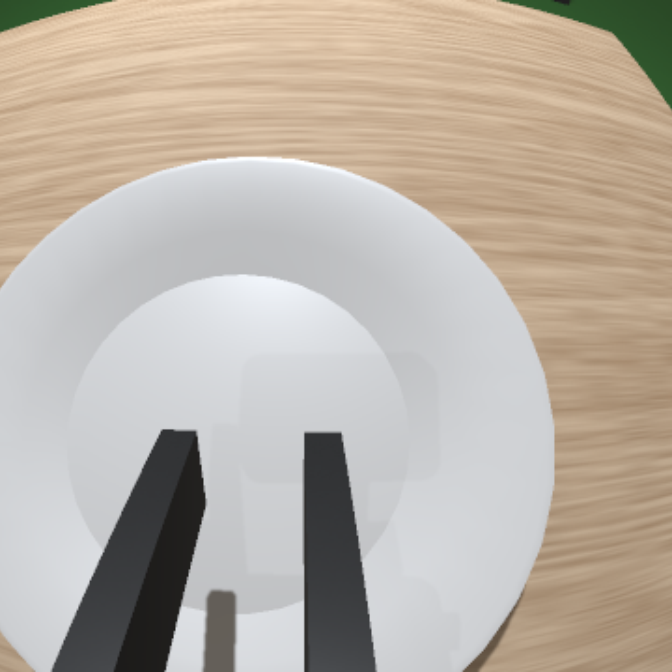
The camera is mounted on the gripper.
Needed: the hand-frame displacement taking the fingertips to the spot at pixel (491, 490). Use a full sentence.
Measured from the fingertips in the gripper frame, the spot at pixel (491, 490) lies 70 mm right, 22 mm down and 16 mm forward.
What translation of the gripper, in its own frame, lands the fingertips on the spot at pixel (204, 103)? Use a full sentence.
Seen from the gripper's frame, the fingertips reach the spot at pixel (204, 103) by moving 39 mm left, 106 mm up and 156 mm forward.
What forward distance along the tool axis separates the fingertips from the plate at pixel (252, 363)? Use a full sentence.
The fingertips would draw level with the plate after a forward move of 55 mm.
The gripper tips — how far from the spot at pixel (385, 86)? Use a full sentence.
Distance from the claw tips to the spot at pixel (385, 86) is estimated at 210 mm.
